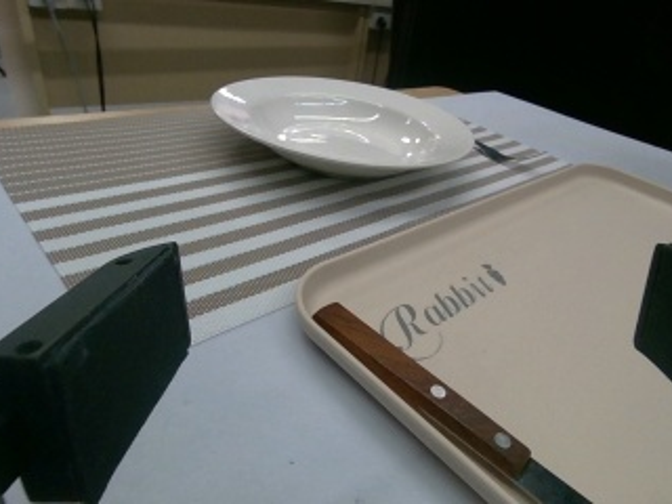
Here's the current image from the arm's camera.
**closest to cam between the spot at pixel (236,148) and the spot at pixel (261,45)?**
spot at pixel (236,148)

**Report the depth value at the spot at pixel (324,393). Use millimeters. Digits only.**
178

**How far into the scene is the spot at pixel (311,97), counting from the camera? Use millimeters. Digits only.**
434

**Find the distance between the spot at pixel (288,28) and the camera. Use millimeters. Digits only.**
1725

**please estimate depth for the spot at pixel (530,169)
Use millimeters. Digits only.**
431

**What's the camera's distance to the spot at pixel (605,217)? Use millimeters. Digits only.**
351

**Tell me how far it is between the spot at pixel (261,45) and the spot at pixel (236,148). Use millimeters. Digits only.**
1490

